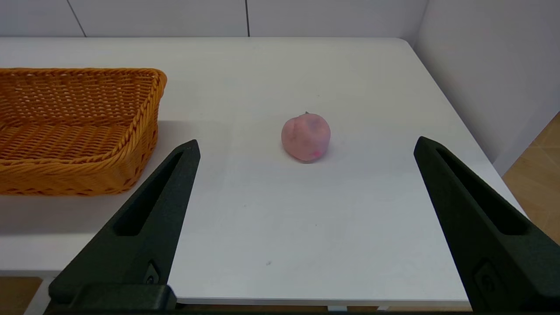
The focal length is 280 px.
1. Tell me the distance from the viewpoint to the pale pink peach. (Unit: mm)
around 364 millimetres
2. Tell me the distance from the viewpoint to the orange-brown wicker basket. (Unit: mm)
around 443 millimetres
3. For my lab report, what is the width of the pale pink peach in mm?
around 66 millimetres
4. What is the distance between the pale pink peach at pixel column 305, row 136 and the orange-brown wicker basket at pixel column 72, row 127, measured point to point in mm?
around 369 millimetres
